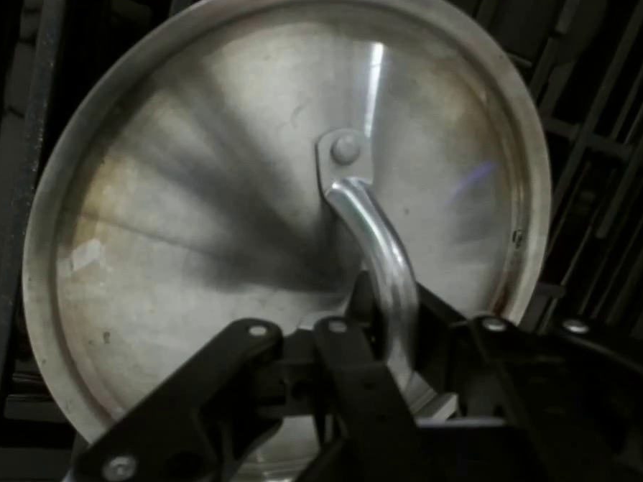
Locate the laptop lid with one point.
not found
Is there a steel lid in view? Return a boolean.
true
